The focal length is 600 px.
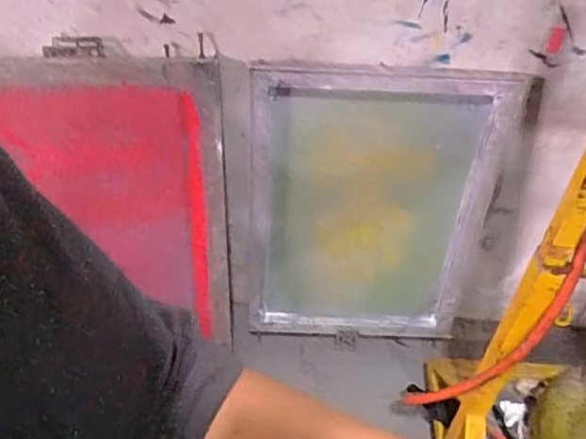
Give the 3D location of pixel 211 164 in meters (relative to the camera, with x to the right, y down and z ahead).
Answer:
(-0.152, -0.103, 1.121)

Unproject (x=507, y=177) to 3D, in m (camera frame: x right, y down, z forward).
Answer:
(0.410, -0.080, 1.149)

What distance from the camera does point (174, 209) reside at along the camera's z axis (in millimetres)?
1136

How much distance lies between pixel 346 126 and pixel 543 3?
1.188 ft

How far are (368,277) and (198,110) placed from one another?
517 millimetres

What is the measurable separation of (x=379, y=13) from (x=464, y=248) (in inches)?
21.42

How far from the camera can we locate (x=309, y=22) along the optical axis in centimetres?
98.1

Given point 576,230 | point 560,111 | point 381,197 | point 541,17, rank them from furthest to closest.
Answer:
point 381,197, point 560,111, point 541,17, point 576,230

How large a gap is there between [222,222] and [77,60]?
39.1 cm

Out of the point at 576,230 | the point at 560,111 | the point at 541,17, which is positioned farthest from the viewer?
the point at 560,111

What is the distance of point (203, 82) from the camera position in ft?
3.37

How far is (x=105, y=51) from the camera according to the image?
1011 millimetres

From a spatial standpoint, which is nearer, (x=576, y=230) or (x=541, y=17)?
(x=576, y=230)

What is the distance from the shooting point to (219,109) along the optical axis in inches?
41.75

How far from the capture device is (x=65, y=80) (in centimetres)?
103.5

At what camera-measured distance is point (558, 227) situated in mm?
702

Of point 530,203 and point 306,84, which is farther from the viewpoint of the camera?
point 530,203

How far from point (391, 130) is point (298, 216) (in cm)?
26.3

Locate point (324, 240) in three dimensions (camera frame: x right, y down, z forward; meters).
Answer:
(0.065, 0.044, 1.237)

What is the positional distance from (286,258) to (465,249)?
1.249 feet

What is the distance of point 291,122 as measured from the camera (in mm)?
1065

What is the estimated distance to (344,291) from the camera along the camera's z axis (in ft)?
4.33

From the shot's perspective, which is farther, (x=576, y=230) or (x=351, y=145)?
(x=351, y=145)
